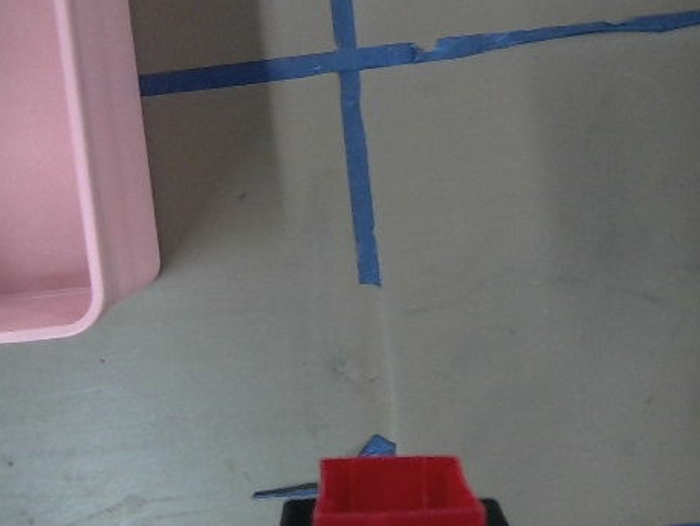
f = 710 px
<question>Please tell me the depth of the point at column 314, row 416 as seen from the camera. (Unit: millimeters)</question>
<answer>338</answer>
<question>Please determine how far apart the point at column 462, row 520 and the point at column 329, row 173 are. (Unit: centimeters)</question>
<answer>22.7</answer>
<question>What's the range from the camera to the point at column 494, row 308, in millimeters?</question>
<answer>333</answer>
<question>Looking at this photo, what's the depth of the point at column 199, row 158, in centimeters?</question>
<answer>33.2</answer>
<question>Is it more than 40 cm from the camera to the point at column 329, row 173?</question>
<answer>No.</answer>
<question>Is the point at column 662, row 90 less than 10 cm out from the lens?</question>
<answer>No.</answer>
